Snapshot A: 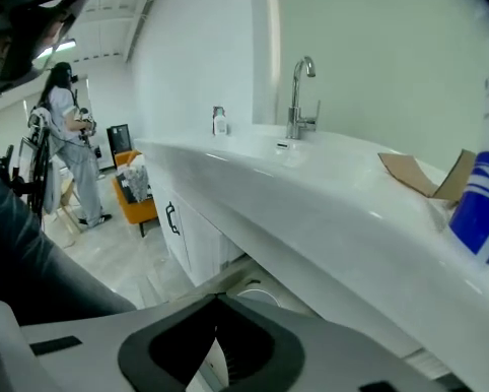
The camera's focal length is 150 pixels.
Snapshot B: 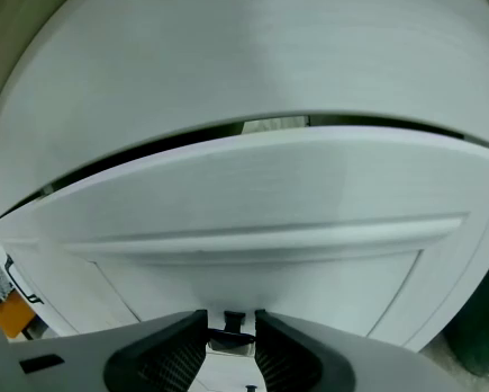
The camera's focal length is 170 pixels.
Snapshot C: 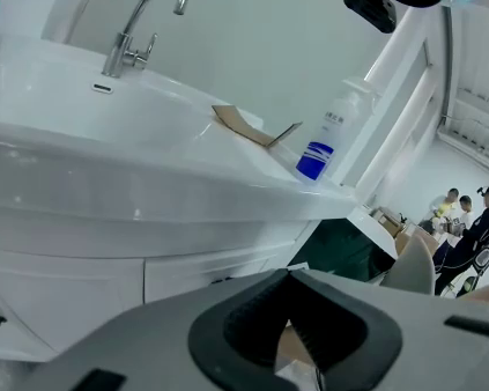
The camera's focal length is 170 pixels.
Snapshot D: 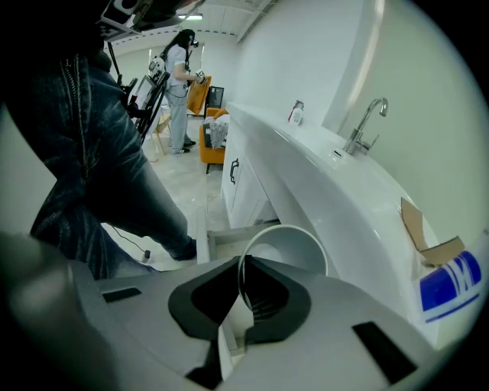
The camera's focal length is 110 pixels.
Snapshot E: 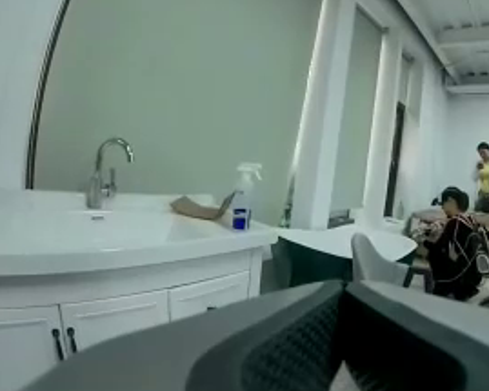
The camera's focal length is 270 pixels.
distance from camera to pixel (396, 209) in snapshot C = 2720 millimetres
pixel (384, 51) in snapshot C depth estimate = 809 millimetres
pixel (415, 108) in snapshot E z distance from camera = 2840 millimetres
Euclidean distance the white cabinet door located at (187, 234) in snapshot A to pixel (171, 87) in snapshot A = 1492 millimetres
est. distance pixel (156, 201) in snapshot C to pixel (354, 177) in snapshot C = 2195 millimetres
